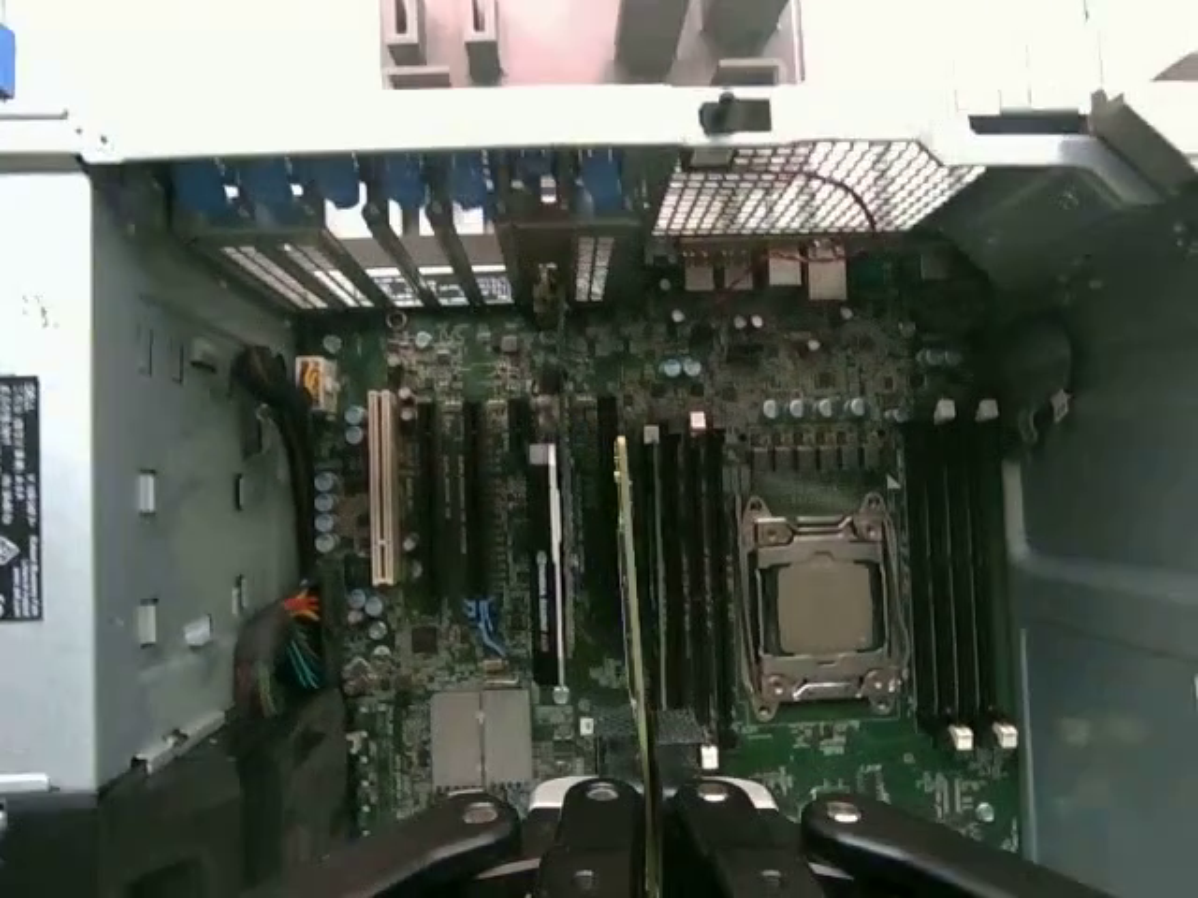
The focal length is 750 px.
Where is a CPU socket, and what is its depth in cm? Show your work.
Pixel: (826, 637)
Edge pixels: (816, 517), (827, 700)
Size in the image = √((827 − 816)² + (700 − 517)²) = 183 px
Actual size ≈ 8.4 cm
Depth = focal length × actual size / size in the image = 750 × 8.4 / 183 = 34.4 cm
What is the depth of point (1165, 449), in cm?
25.7
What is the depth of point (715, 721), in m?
0.34
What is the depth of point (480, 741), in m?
0.33
